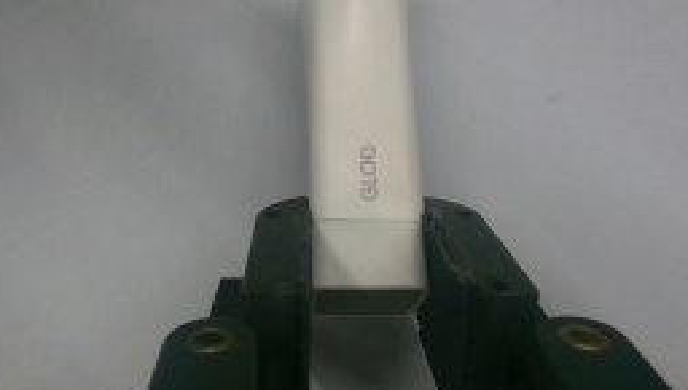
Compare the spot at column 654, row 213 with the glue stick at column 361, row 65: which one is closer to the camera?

The glue stick at column 361, row 65

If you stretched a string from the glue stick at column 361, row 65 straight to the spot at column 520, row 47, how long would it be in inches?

2.6 in

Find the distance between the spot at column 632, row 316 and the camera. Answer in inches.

4.4 in

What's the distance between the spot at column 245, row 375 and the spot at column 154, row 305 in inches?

2.3 in

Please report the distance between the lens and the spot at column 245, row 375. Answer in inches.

2.4 in

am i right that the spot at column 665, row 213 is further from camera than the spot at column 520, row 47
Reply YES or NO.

NO

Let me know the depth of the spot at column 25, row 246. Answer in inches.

4.6 in

